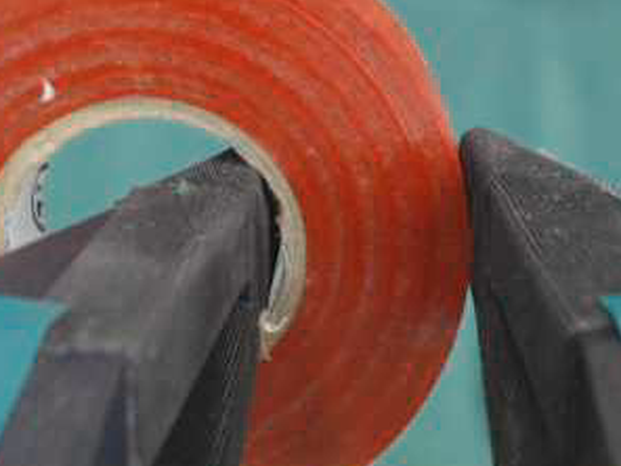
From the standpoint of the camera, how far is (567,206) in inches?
5.09

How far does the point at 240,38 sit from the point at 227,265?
0.028 meters

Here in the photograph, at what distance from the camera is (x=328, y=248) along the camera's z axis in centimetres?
15.2

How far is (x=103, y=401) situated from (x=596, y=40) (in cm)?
32.4

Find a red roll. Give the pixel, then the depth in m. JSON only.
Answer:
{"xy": [334, 108], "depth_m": 0.146}

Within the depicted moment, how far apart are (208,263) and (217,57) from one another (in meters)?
0.033

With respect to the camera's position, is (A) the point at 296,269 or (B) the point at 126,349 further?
(A) the point at 296,269

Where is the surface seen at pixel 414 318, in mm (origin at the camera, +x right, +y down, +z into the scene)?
(12, 10, 156)

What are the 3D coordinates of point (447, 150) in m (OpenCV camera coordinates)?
(0.015, -0.009, 0.149)

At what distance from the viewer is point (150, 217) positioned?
12.6 centimetres

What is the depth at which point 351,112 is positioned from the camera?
146mm

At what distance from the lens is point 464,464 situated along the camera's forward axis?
1.305 feet

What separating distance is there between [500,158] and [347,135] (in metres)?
0.018

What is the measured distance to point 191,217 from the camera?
0.126m

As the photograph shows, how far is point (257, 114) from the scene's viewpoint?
14.6 cm

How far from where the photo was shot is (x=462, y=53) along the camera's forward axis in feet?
1.270

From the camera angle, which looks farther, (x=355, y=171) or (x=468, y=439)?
(x=468, y=439)

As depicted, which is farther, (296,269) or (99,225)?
(296,269)
